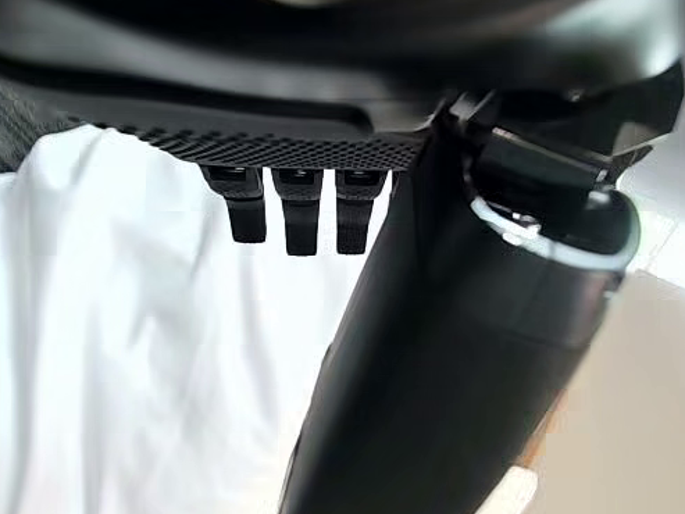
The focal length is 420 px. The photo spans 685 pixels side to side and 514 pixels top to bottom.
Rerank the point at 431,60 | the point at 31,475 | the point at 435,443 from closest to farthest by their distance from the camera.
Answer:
the point at 431,60 < the point at 435,443 < the point at 31,475

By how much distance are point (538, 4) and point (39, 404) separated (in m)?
0.306

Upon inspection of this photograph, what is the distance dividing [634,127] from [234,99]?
0.183 ft

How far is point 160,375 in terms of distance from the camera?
0.269m

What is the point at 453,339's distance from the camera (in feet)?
0.213

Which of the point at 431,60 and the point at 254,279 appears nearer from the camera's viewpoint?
the point at 431,60

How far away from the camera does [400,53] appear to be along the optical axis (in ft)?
0.160

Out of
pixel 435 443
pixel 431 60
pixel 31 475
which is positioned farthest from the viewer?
pixel 31 475

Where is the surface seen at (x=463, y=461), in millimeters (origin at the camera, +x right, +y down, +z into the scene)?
(21, 36, 74)

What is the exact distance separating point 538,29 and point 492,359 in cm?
4.5

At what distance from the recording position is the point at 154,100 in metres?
0.058

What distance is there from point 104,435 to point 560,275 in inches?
11.03

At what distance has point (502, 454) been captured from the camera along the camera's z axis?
0.073 m

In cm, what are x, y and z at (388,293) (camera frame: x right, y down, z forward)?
(0.8, 0.6, 7.0)

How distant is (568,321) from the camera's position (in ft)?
0.199

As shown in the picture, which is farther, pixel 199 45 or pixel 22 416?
pixel 22 416

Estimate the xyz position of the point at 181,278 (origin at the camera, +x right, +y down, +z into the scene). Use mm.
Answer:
(-110, 14, 287)

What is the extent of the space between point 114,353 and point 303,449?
0.221 metres

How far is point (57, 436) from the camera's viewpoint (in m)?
0.246

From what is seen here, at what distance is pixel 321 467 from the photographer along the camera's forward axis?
8.6 cm

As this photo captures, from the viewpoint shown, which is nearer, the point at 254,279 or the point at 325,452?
the point at 325,452

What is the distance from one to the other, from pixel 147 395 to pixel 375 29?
0.275 metres

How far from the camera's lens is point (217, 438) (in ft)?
0.884
